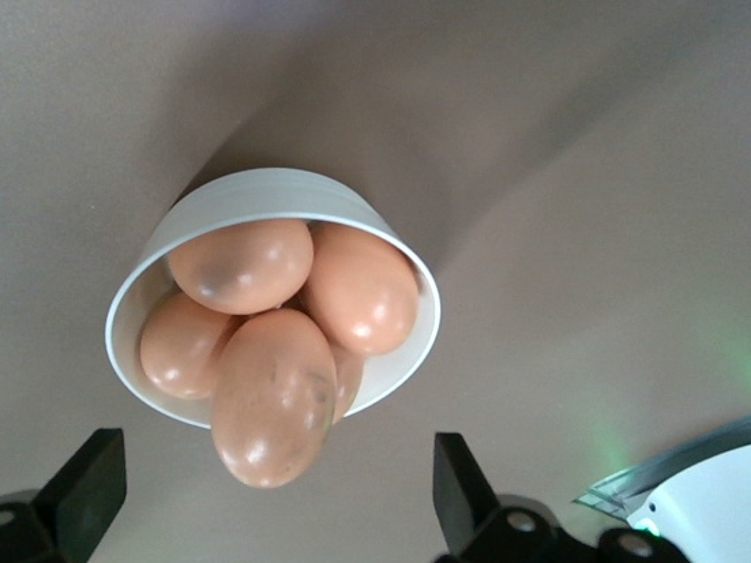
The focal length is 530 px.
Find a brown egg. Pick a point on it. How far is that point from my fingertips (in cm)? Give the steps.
Where the fingertips would meet: pixel (283, 443), depth ≈ 16.4 cm
Brown egg: pixel (274, 400), depth ≈ 16.8 cm
Ahead = object depth − fingertip depth = 16.8 − 16.4 = 0.4 cm
Right of the fingertips ≈ -0.3 cm
Down from the fingertips ≈ -1.3 cm
Total distance = √(ahead² + right² + down²) = √(0.4² + (-0.3)² + (-1.3)²) = 1.4 cm
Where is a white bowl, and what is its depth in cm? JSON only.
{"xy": [265, 194], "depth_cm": 16.9}
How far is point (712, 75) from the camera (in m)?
0.196
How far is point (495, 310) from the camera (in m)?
0.272
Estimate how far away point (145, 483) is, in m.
0.343
